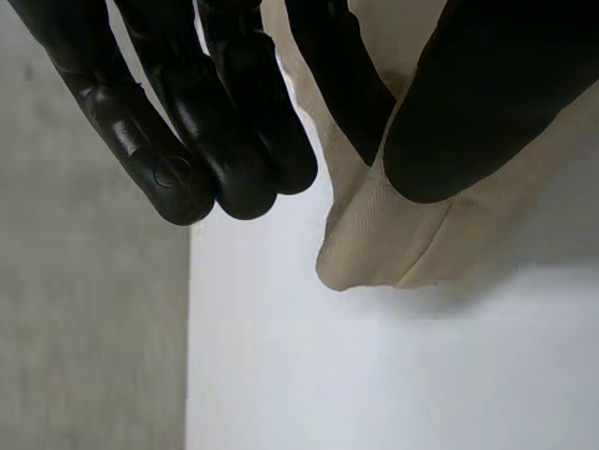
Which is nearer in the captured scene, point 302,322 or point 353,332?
point 353,332

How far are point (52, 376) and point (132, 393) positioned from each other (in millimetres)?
69

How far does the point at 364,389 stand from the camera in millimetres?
220

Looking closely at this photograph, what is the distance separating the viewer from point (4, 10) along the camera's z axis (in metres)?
0.484

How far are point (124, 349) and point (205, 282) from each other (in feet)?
0.317

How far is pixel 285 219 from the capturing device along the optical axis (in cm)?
31.5

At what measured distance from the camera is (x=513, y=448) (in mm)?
151

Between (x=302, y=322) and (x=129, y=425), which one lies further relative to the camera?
(x=129, y=425)

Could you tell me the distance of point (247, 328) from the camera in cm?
34.5

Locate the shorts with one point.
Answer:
(385,245)

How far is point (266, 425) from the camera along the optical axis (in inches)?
11.92

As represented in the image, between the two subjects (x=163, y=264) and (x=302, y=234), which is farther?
(x=163, y=264)

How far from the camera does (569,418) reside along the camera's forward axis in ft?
0.451

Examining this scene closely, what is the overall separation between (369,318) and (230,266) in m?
0.188

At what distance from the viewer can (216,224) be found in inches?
17.19

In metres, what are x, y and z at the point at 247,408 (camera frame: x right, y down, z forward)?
(-0.035, 0.124, 0.330)

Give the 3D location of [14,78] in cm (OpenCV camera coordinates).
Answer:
(-27.9, -14.3, 47.3)

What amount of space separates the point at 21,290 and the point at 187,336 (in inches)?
5.95
